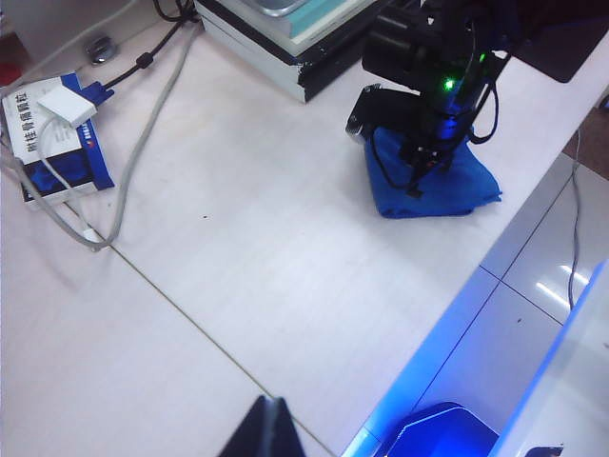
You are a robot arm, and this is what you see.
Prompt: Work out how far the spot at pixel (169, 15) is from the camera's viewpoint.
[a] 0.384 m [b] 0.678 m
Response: b

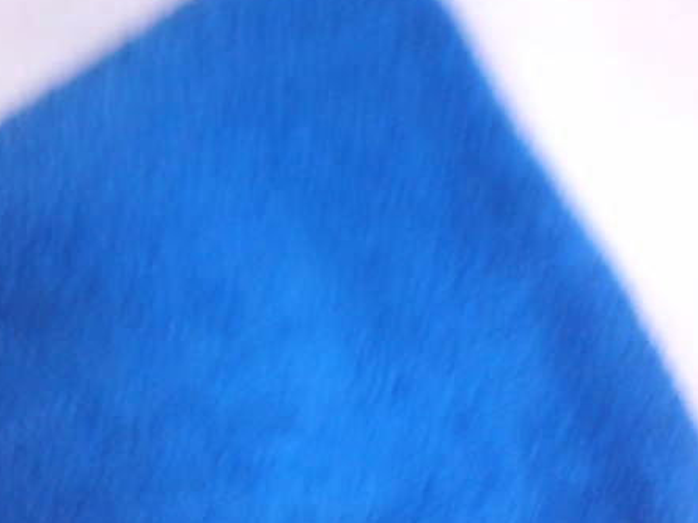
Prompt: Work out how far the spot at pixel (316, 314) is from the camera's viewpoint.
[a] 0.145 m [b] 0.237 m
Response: a

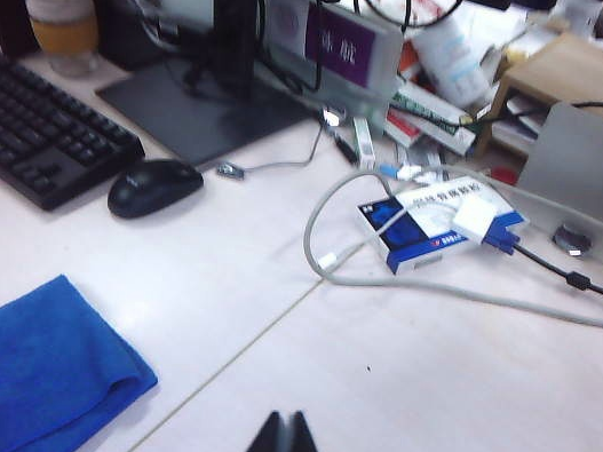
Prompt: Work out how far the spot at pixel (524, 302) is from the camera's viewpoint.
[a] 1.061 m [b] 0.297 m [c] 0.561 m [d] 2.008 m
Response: c

